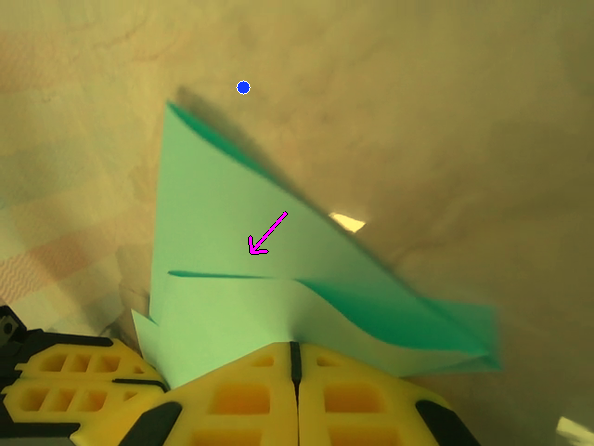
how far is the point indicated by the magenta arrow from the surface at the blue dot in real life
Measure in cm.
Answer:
3.7
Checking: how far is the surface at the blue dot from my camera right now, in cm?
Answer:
6.7
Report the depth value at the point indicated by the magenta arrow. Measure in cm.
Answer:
8.7
